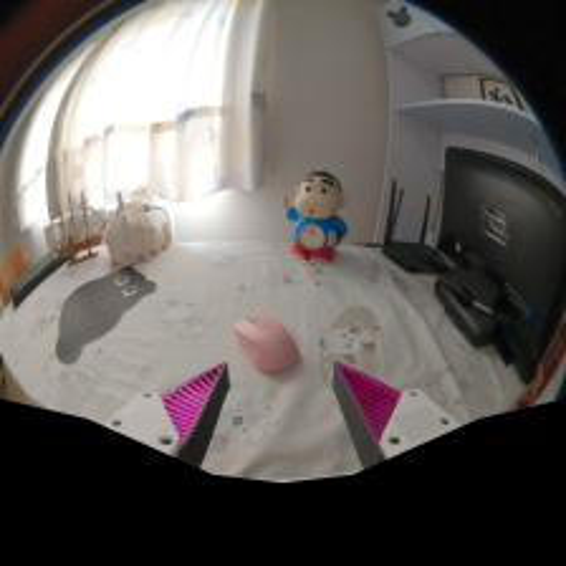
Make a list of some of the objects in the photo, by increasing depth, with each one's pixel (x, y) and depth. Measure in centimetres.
- pink computer mouse: [264, 339], 27.9 cm
- white fabric bag: [132, 236], 45.3 cm
- cartoon boy figurine: [319, 195], 45.9 cm

